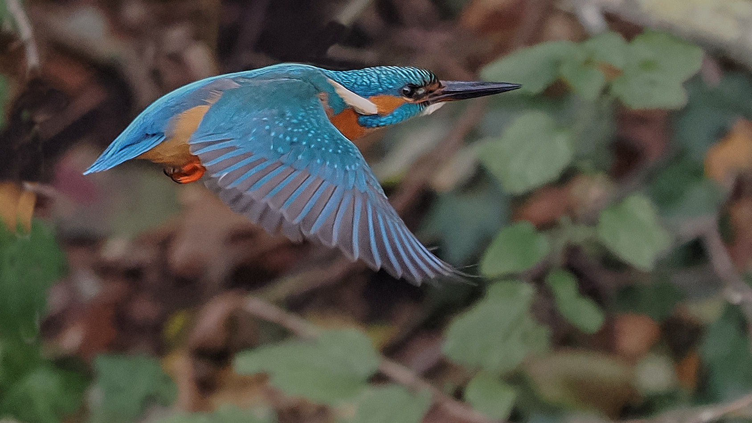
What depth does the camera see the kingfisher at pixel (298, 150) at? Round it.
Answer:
Approx. 46 centimeters.
